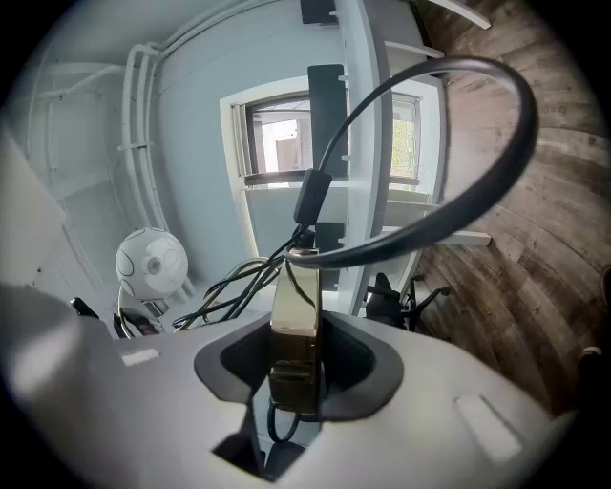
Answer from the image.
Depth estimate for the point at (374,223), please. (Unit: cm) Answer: 48.3
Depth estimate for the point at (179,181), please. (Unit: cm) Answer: 118.4
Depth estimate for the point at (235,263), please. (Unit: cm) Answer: 157.8
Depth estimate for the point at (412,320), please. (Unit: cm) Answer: 96.9
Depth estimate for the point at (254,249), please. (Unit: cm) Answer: 157.0
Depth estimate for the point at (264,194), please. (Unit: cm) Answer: 126.9
